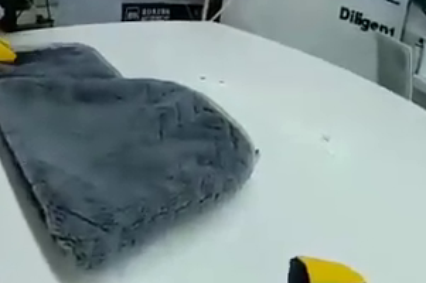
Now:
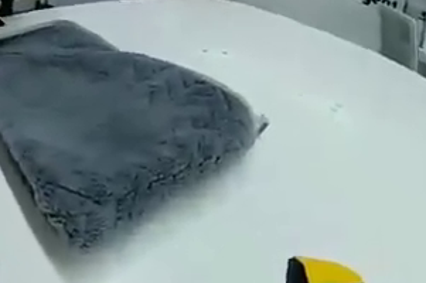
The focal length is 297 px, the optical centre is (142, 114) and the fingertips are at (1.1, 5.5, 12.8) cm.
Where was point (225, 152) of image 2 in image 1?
[224, 190]
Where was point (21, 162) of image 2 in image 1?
[35, 185]
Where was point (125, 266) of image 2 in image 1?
out of view
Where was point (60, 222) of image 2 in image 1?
[69, 245]
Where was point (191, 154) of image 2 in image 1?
[194, 192]
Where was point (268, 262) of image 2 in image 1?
out of view
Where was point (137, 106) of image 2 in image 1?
[147, 137]
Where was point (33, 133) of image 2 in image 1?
[45, 156]
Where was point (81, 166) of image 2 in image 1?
[92, 194]
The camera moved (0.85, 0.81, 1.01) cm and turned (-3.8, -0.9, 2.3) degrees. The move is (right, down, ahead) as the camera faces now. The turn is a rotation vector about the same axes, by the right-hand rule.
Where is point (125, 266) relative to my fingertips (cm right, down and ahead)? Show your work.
Same point in image 1: out of view, so can't triangulate
Estimated depth ≈ 15.7 cm
Right of the camera ≈ -1.0 cm
Down from the camera ≈ 8.9 cm
Offset = (right, down, depth) - fingertips = (-1.0, 8.9, 15.7) - (1.1, 5.5, 12.8) = (-2.1, 3.4, 2.9) cm
Between the fingers? no
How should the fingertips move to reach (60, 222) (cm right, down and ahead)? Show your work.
Same point in image 1: (69, 245)
Lens distortion: noticeable, but triangulation still works here
Without the rotation = (69, 245) rotated by (3.8, 0.9, -2.3) degrees = (81, 224)
Parallax in x = 81 - 60 = 21 px
Pixels from centre = 81 - 142 = -61 px
Depth = (focal length × move right - pixels from centre × move ahead) / parallax = (297 × 0.85 - (-61) × 1.01) / 21 = (252.45 - (-61.61)) / 21 = 314.06 / 21 = 15.0 cm
Right of the camera ≈ -4.5 cm
Down from the camera ≈ 5.9 cm
Offset = (right, down, depth) - fingertips = (-4.5, 5.9, 15.0) - (1.1, 5.5, 12.8) = (-5.6, 0.4, 2.2) cm
Between the fingers? no
